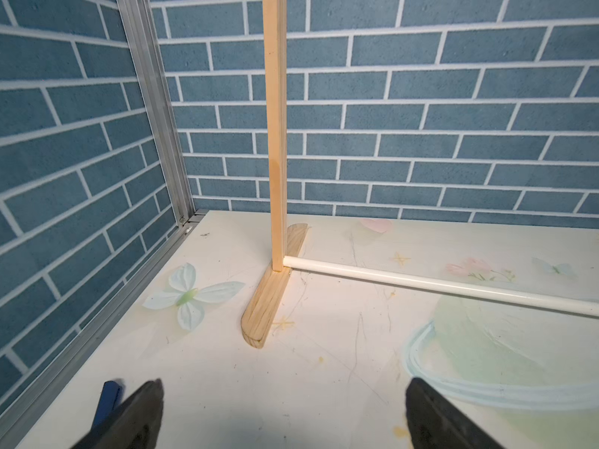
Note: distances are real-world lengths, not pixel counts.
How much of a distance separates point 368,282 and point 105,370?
29.7 cm

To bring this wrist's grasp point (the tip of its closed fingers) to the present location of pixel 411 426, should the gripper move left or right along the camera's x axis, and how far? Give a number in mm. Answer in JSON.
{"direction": "right", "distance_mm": 45}

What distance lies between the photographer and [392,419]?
19.3cm

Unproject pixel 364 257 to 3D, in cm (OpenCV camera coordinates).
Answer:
(9.3, 4.6, 37.0)

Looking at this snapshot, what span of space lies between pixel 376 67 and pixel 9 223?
0.48 meters

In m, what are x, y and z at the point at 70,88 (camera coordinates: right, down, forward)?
(-0.268, -0.150, 0.286)

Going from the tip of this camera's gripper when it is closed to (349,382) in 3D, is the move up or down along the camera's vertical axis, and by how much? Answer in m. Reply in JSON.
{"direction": "down", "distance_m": 0.074}

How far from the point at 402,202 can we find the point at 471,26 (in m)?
0.24

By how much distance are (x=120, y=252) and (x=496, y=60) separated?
0.59 m

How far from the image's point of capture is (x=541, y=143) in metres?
0.42

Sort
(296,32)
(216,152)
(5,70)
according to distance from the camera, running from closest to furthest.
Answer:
(5,70)
(296,32)
(216,152)

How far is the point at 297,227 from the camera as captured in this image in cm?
41.5

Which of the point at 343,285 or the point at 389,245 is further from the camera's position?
the point at 389,245

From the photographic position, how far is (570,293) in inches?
12.63

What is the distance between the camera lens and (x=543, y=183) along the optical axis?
1.471ft

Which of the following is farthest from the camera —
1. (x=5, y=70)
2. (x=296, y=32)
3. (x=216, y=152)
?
(x=216, y=152)

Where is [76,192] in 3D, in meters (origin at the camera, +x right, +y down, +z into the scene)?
(-0.273, -0.036, 0.292)

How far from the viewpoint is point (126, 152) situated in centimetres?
37.2

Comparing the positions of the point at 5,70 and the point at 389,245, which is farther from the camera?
the point at 389,245

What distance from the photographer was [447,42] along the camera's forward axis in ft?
1.23

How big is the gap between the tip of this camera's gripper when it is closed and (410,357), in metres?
0.20

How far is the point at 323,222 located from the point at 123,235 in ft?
1.06

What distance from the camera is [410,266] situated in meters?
0.35

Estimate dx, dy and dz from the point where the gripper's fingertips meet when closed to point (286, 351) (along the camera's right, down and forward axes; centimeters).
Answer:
(-0.7, 6.0, 14.8)

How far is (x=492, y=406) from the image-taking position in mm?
205

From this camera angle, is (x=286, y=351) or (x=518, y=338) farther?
(x=518, y=338)

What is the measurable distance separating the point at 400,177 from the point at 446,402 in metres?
0.43
